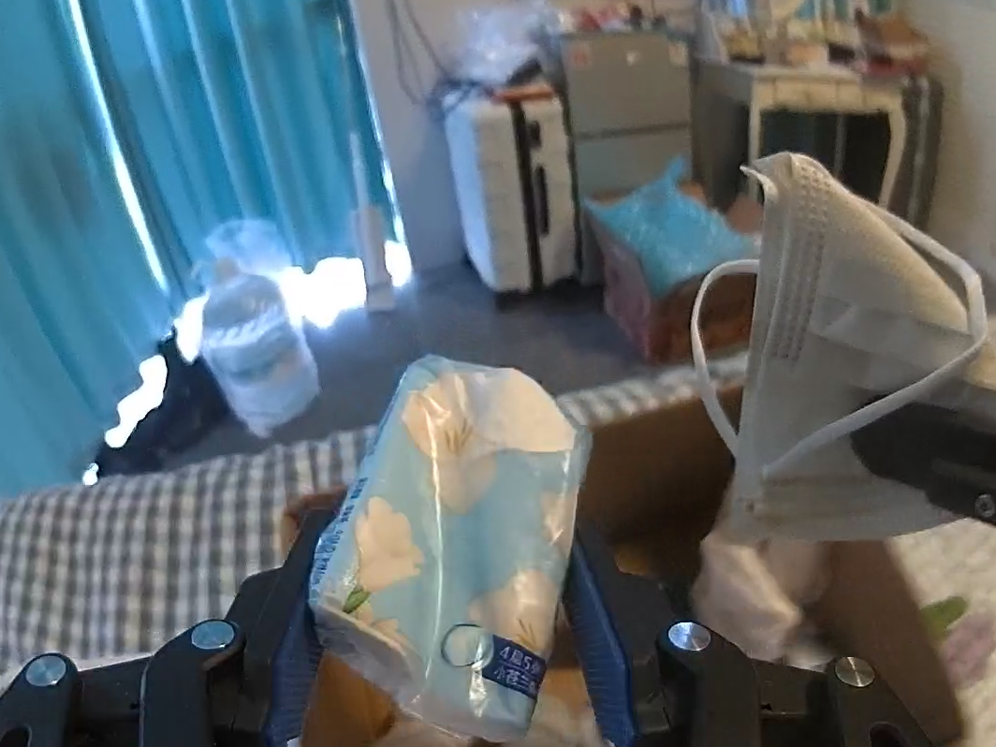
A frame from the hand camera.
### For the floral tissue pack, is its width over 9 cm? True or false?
False.

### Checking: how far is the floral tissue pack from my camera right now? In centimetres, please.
9.7 cm.

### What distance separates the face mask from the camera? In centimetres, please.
8.5 cm.

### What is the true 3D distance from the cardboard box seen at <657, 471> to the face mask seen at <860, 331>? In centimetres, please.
17.3 cm.

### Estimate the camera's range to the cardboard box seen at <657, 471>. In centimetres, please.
24.9 cm.

